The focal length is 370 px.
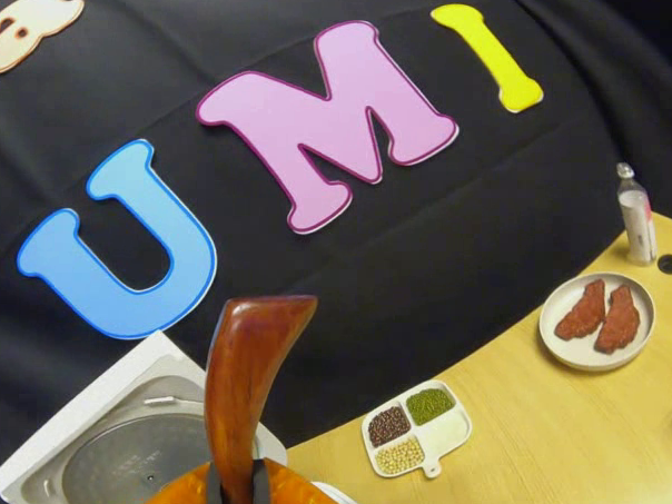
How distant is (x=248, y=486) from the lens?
9.2 centimetres

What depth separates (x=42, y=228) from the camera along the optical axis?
1.395 feet

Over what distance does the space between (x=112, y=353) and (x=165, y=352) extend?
0.396m

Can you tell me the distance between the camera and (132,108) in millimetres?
450

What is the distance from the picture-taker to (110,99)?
43.5 cm

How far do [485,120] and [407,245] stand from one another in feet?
1.051

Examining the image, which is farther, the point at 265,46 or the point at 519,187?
the point at 519,187

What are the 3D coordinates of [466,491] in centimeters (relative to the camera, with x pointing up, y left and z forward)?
(-31.8, -19.7, 33.3)

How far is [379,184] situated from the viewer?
1.884 ft

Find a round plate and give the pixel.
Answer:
[598,320]

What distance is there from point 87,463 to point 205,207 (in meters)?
0.431

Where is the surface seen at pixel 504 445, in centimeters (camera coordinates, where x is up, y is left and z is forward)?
(-26.5, -24.9, 37.1)

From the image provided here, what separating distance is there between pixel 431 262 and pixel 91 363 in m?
0.625

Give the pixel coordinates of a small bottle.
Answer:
(635, 214)

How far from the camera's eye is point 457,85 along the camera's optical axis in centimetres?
56.4

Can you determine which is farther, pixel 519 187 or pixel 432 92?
pixel 519 187

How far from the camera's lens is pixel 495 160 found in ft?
2.000

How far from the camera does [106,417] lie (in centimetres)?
18.1
